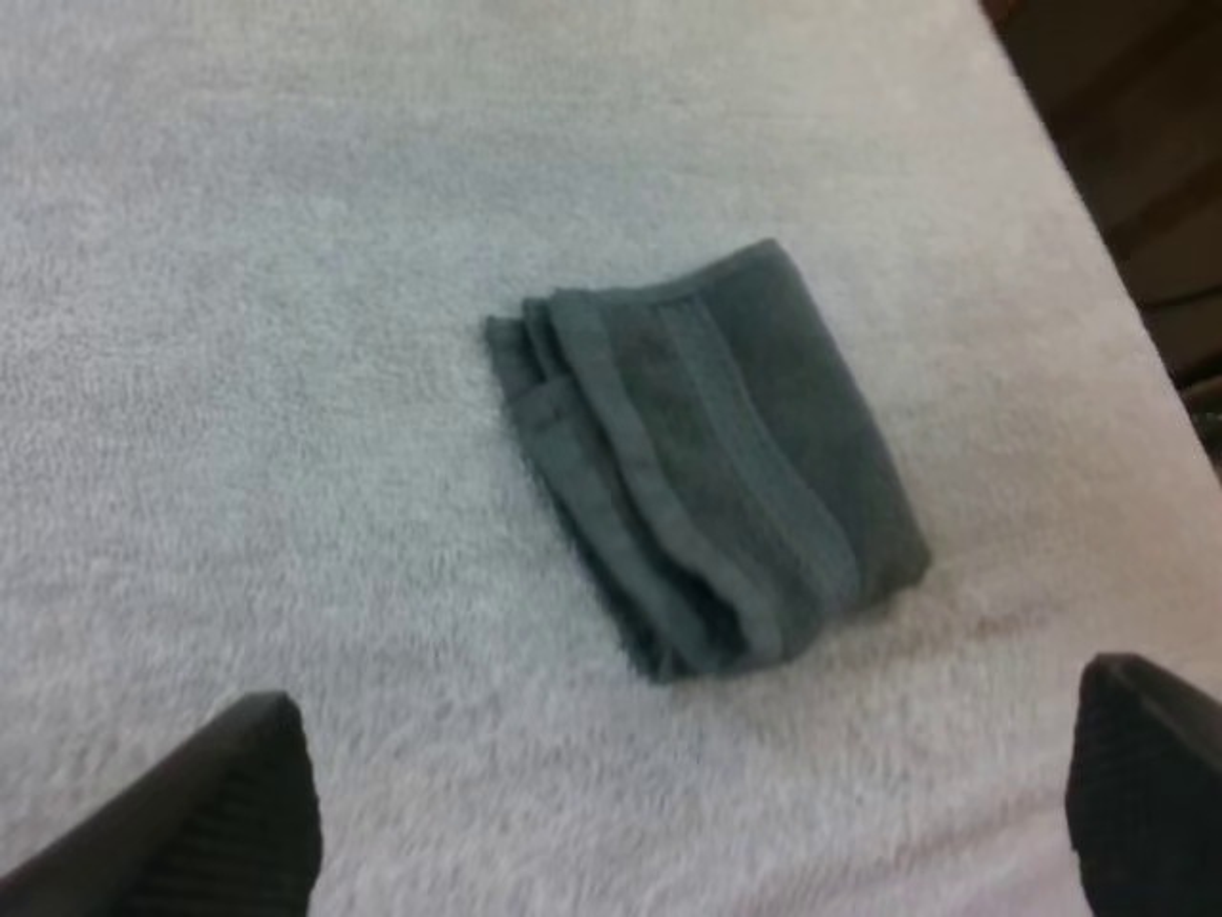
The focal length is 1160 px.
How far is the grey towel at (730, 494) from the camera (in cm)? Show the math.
True span ~ 15.1 cm
Edge pixels: (626, 291), (807, 644)
Span in the image = sqrt((807 - 626)**2 + (644 - 291)**2) = 397 px
Distance = focal length * true span / span in the image = 1160 * 15.1 / 397 = 44.1 cm
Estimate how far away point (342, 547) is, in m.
0.35
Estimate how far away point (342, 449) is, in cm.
36.4
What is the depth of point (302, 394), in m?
0.36
